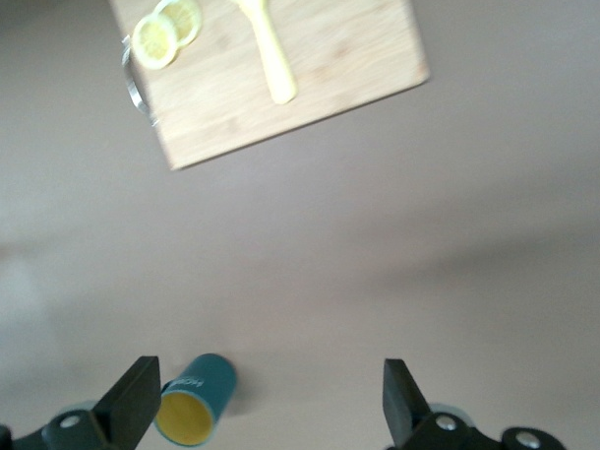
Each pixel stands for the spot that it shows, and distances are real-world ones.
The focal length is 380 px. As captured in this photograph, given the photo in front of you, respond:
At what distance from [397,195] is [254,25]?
0.268 m

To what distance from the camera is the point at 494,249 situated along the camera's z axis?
46.5 cm

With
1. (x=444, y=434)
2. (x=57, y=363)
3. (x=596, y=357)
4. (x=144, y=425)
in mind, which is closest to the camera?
(x=444, y=434)

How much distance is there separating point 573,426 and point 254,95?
589 millimetres

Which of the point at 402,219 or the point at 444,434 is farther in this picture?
the point at 402,219

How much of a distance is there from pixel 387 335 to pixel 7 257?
584mm

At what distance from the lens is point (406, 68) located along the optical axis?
1.431 ft

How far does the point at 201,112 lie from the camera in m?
0.482

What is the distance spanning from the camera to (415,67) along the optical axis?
434 mm

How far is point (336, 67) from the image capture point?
1.467 ft

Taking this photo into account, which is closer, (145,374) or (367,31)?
(145,374)

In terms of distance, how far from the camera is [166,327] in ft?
1.838

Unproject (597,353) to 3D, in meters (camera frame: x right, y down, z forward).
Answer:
(0.370, 0.160, 0.466)

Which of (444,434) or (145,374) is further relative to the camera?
(145,374)

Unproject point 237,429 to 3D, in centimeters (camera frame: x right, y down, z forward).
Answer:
(-9.5, 31.0, 57.1)

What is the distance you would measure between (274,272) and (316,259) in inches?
2.35

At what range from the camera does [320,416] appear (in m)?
0.544

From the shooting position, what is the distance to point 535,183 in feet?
1.457

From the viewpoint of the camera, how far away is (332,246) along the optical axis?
498mm

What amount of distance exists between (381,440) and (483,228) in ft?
1.079

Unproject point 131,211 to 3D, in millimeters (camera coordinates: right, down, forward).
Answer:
(-238, -20, 537)

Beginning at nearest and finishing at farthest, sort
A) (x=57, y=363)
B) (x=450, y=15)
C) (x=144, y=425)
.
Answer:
1. (x=144, y=425)
2. (x=450, y=15)
3. (x=57, y=363)

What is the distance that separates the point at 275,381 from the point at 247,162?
1.023ft
